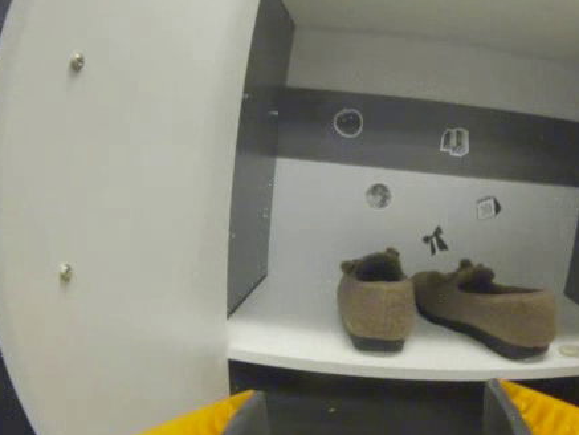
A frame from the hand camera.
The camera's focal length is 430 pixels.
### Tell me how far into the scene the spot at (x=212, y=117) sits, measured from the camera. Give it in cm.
33.4 centimetres

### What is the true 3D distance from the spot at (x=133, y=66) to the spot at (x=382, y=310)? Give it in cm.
34.7 centimetres

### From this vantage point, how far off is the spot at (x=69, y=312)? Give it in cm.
18.7 centimetres

